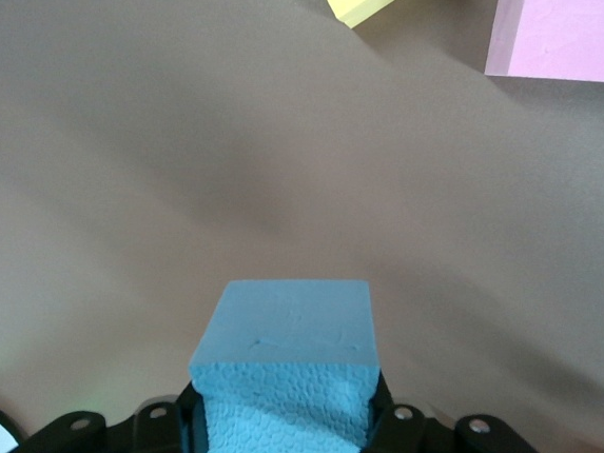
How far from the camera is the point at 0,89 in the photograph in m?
0.337

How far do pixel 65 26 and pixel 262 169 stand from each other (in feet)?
0.579

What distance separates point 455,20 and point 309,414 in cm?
24.3

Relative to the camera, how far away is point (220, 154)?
31.6 centimetres

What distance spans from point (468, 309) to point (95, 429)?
280 mm

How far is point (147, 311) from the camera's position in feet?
1.279

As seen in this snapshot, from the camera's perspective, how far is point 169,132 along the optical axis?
31.9 cm

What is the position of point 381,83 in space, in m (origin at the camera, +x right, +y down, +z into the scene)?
(0.053, -0.095, 0.273)

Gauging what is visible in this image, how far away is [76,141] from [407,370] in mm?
338

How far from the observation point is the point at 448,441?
10.7cm

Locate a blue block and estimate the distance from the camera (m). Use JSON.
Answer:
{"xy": [289, 375], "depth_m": 0.121}

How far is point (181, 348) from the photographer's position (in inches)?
15.65

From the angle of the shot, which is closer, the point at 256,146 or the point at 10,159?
the point at 256,146

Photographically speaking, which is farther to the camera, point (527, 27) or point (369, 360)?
point (527, 27)

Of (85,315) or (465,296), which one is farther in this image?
(85,315)

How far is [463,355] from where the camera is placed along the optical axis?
0.333 m

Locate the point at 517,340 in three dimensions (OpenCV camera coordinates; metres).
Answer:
(0.173, 0.092, 0.318)

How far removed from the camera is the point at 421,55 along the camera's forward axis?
0.262m
